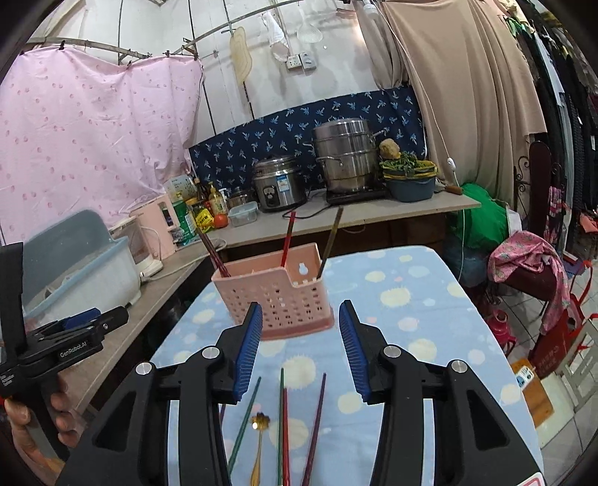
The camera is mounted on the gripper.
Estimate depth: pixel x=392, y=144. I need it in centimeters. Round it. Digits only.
97

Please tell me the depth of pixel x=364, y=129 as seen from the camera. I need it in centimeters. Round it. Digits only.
86

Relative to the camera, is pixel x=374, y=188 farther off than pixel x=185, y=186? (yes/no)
No.

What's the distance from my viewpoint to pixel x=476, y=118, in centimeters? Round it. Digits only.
84

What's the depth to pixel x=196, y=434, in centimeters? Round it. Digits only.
4

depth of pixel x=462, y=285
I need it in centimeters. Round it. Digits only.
99

